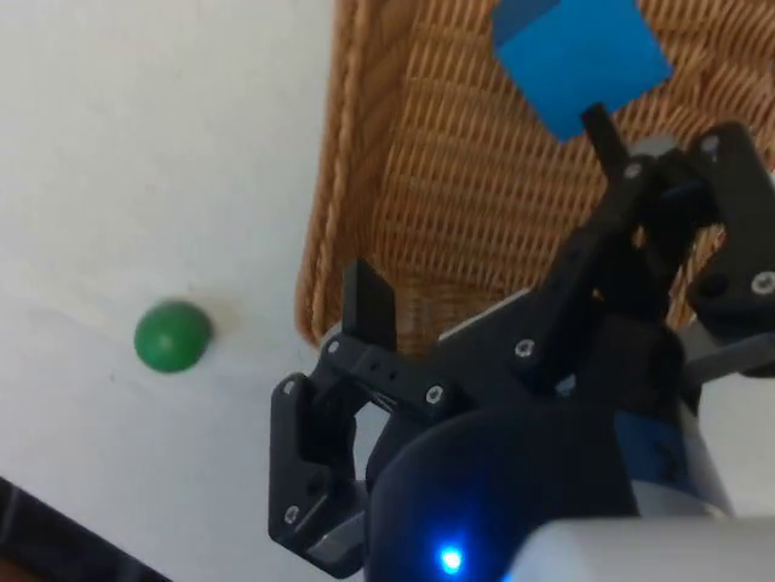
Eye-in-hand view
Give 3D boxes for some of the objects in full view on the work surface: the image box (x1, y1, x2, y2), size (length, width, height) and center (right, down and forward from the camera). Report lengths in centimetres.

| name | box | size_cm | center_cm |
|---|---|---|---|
| green ball | [134, 301, 213, 373] | [4.2, 3.0, 4.0] | [-13.0, 2.4, 45.7] |

